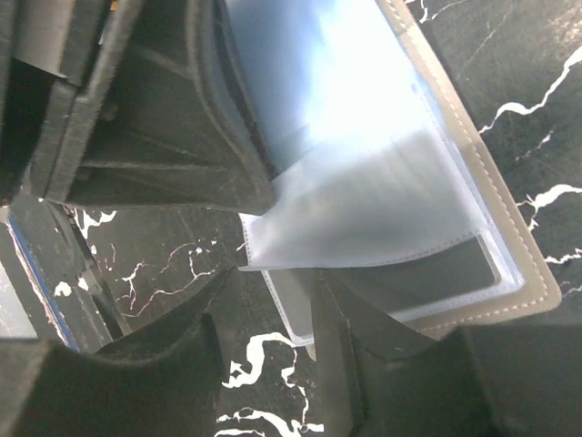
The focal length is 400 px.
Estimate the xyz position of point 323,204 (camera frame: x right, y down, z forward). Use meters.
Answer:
(0.012, -0.005, 0.150)

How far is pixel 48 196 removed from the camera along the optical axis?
0.366 ft

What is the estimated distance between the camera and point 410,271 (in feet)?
0.485

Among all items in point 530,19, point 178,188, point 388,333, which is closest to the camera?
point 388,333

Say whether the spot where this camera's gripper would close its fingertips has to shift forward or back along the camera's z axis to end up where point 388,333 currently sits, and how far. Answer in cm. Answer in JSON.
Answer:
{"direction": "back", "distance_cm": 6.9}

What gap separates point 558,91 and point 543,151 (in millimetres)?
17

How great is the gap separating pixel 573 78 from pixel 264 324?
160 millimetres

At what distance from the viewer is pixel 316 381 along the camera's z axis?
193 millimetres

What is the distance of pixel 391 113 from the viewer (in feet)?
0.437

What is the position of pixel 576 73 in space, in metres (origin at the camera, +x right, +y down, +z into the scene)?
(0.080, -0.041, 0.113)

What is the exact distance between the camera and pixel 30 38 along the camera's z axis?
0.073 m

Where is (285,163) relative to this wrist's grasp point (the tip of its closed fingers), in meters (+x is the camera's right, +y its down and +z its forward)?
(0.004, -0.042, 0.009)

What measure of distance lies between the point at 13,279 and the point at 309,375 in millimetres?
318

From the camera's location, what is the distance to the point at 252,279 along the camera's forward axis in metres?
0.199

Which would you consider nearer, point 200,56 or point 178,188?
point 200,56

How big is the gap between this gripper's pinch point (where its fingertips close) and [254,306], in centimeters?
6.0

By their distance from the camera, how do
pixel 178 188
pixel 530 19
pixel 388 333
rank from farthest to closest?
1. pixel 178 188
2. pixel 530 19
3. pixel 388 333

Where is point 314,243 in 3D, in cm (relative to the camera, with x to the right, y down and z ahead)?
(0.9, 1.0, 15.5)

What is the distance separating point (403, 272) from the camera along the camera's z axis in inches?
5.87

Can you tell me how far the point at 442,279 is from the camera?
14.3 cm

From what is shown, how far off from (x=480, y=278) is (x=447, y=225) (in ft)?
0.076

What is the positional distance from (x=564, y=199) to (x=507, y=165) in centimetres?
1.9

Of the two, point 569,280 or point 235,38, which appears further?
point 235,38

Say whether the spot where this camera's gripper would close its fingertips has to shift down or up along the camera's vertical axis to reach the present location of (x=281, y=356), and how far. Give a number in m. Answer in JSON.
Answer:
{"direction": "down", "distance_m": 0.050}

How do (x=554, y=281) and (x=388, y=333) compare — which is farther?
(x=554, y=281)

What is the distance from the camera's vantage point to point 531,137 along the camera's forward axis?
0.401 ft

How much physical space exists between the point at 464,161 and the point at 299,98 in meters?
0.062
